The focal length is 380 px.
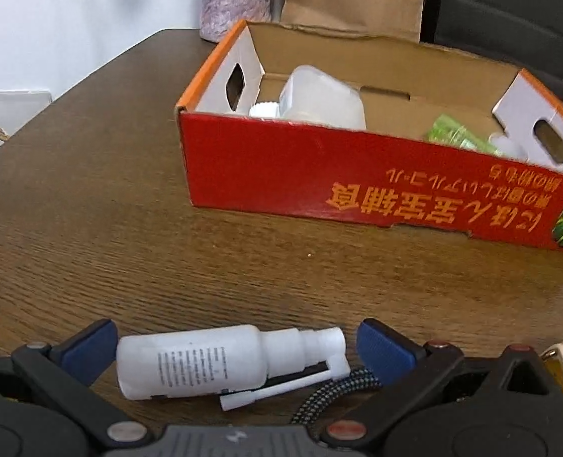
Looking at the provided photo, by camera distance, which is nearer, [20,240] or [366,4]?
[20,240]

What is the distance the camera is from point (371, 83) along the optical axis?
1.288ft

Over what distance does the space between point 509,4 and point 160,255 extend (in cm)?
51.5

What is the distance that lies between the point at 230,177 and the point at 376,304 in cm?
11.1

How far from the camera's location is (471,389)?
3.45 inches

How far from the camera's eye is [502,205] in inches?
8.41

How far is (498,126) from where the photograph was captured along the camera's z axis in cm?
37.6

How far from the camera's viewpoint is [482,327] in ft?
0.62

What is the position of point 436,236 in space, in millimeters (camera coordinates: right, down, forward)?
(105, 5, 238)

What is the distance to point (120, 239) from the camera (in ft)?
0.71

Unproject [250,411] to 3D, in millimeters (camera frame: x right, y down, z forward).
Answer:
(-12, 81, 151)

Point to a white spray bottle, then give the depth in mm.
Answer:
(213, 367), 139 mm

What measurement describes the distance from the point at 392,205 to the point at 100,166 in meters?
0.22

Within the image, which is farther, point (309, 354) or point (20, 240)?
point (20, 240)

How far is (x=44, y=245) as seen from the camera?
0.21 m

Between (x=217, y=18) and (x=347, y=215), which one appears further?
(x=217, y=18)

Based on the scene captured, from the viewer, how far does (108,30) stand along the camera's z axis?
61.5cm

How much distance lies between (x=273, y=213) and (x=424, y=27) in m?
0.42
